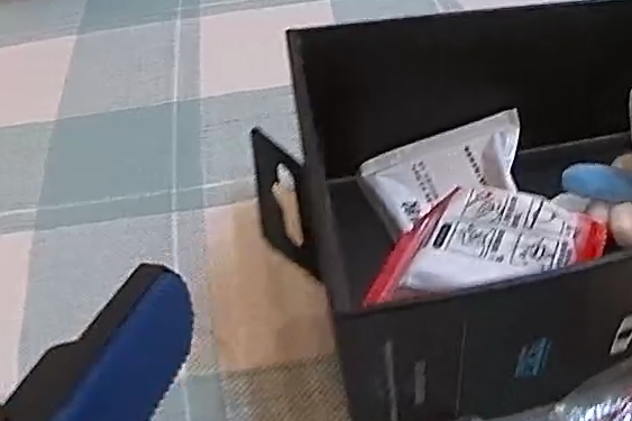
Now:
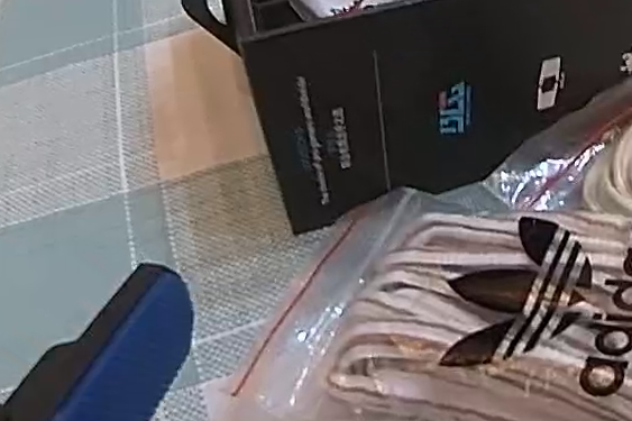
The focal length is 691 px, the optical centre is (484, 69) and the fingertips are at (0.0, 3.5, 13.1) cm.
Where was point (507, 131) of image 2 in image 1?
[578, 370]
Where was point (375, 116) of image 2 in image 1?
[455, 366]
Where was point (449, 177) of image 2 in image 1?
[514, 406]
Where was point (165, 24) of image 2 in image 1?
[226, 187]
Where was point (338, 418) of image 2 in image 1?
out of view
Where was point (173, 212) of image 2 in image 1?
[234, 406]
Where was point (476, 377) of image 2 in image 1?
out of view
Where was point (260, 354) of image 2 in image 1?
out of view
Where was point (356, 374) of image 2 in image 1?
out of view
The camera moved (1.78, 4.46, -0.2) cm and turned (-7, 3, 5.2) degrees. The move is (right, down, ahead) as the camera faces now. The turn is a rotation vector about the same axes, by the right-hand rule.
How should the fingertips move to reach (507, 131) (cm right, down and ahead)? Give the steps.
Match in image 1: (578, 370)
Lens distortion: too large to triangulate
Estimated depth ≈ 20.2 cm
Right of the camera = (x − centre x) × depth ÷ focal length = (507 − 484) × 20.2 ÷ 691 = 0.7 cm
Down from the camera = (y − centre y) × depth ÷ focal length = (131 − 69) × 20.2 ÷ 691 = 1.8 cm
Offset = (right, down, depth) − fingertips = (0.7, 1.8, 20.2) − (0.0, 3.5, 13.1) = (0.7, -1.7, 7.1) cm
Would closing now pinch that exact spot? no
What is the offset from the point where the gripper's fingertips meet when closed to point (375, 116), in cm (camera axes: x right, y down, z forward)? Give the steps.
Match in image 1: (455, 366)
Lens distortion: too large to triangulate
Estimated depth ≈ 17.7 cm
Right of the camera = (x − centre x) × depth ÷ focal length = (375 − 484) × 17.7 ÷ 691 = -2.8 cm
Down from the camera = (y − centre y) × depth ÷ focal length = (116 − 69) × 17.7 ÷ 691 = 1.2 cm
Offset = (right, down, depth) − fingertips = (-2.8, 1.2, 17.7) − (0.0, 3.5, 13.1) = (-2.8, -2.3, 4.6) cm
Would closing now pinch that exact spot? no
